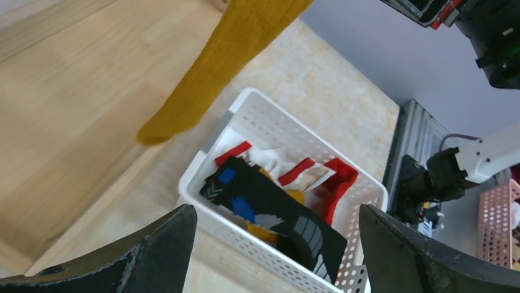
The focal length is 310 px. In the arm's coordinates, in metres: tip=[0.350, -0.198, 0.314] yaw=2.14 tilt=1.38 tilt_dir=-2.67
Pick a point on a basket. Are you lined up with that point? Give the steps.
Basket: pixel (257, 122)
Going straight down, the gripper lands at: (171, 288)
Offset right in the image ≈ 0.092 m
Offset up in the image ≈ 0.261 m
Image right, in the arm's axes = (cos(yaw), sin(yaw)) = (cos(2.14), sin(2.14)) = (-0.539, 0.842)
Image up, in the arm's axes = (-sin(yaw), cos(yaw)) = (-0.842, -0.539)
Move = offset right · image right + offset up · image up = 0.092 · (-0.539, 0.842) + 0.261 · (-0.842, -0.539) = (-0.269, -0.063) m
Goal = tip + move = (0.350, -0.198) + (-0.269, -0.063) = (0.081, -0.261) m
Distance to move = √((-0.269)² + (-0.063)²) = 0.276 m
Lined up (within 0.02 m)? 0.276 ≥ 0.02, so no
